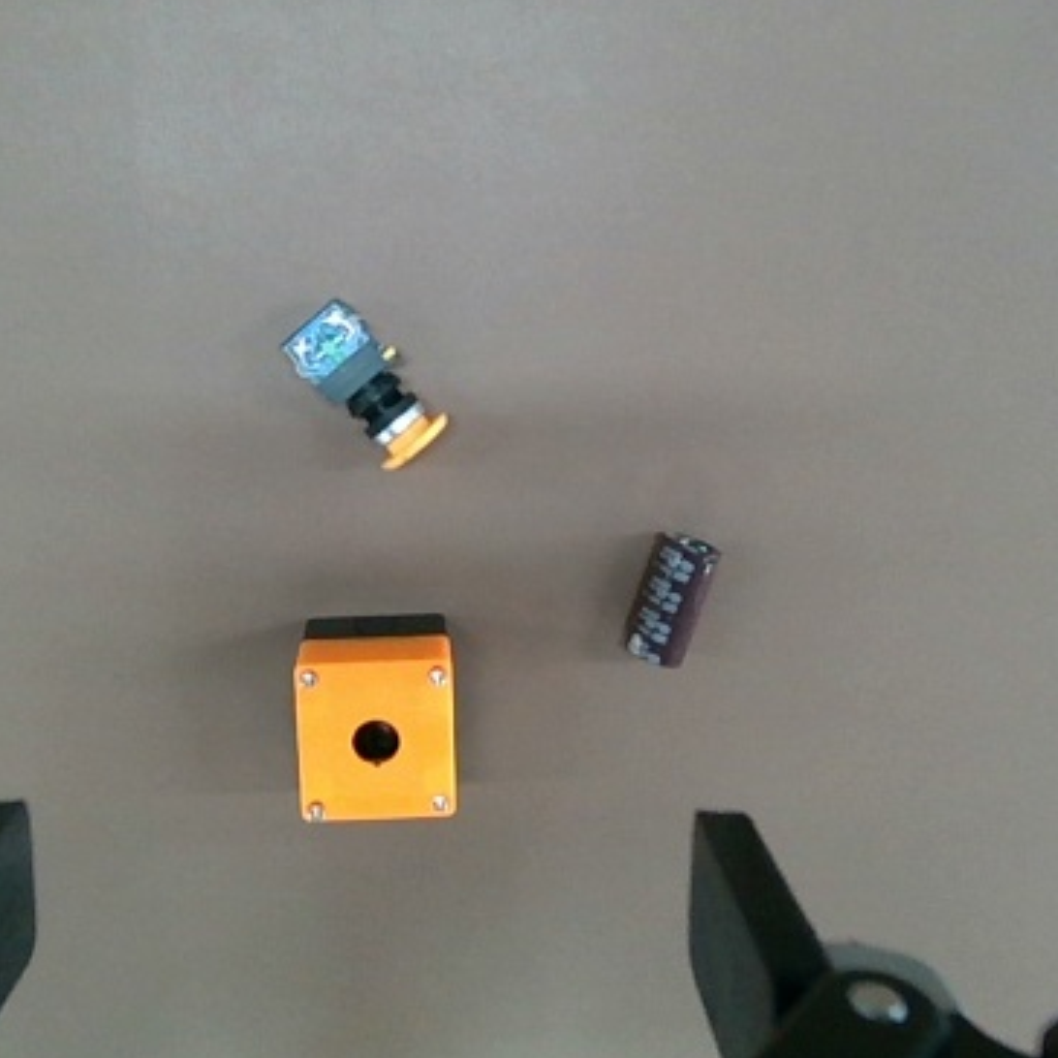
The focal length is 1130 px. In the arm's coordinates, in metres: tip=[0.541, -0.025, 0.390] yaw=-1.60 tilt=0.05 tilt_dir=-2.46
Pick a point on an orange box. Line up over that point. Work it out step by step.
Orange box: pixel (376, 757)
Spot straight below the gripper: (390, 437)
Gap right in the image ≈ -0.009 m
Gap up in the image ≈ -0.147 m
Image right, in the arm's axes = (cos(yaw), sin(yaw)) = (cos(-1.60), sin(-1.60)) = (-0.029, -1.000)
Image up, in the arm's axes = (-sin(yaw), cos(yaw)) = (1.000, -0.029)
Move = gap right × image right + gap up × image up = -0.009 × (-0.029, -1.000) + (-0.147) × (1.000, -0.029) = (-0.147, 0.013) m
New position = tip + move = (0.541, -0.025) + (-0.147, 0.013) = (0.394, -0.012) m
Distance to move = √((-0.147)² + 0.013²) = 0.148 m
Lined up to begin with (within 0.02 m)? 0.148 ≥ 0.02, so no
